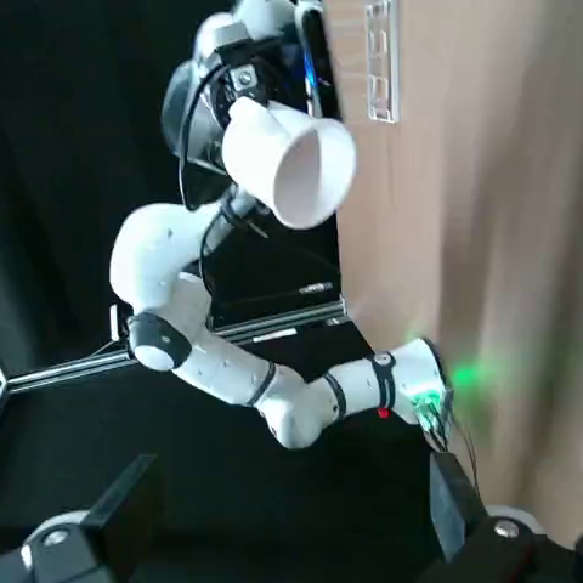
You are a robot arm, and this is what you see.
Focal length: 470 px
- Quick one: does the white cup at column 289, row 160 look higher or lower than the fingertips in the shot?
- In the shot, the white cup at column 289, row 160 appears higher than the fingertips.
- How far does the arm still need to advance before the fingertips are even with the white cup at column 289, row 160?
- Approximately 0.256 metres.
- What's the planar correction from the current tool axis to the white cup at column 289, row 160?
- Move 0.022 metres to the left and 0.137 metres up to align with the white cup at column 289, row 160.
